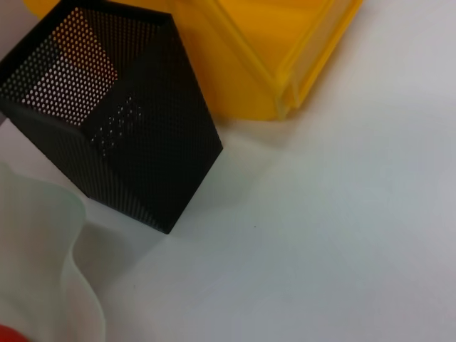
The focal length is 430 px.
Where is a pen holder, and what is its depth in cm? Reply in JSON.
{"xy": [107, 122], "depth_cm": 18.9}
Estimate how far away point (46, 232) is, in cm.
24.4
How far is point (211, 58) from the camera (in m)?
0.243
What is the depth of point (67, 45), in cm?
24.2
